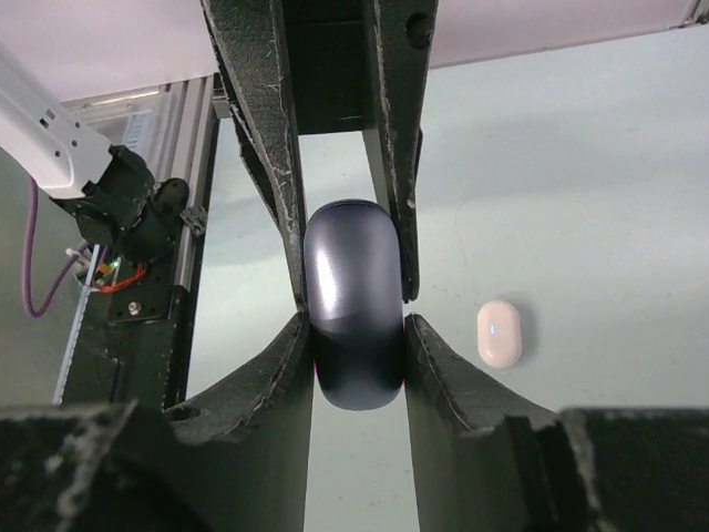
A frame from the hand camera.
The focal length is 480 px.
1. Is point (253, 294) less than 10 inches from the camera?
No.
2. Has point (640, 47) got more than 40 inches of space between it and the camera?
No.
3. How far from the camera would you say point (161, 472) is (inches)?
Its depth is about 1.4 inches.
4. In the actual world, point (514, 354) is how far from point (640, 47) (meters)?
0.486 meters or so.
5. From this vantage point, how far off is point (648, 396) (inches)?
That's 16.4 inches.
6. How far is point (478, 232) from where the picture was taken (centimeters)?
Point (478, 232) sits about 53.1 centimeters away.
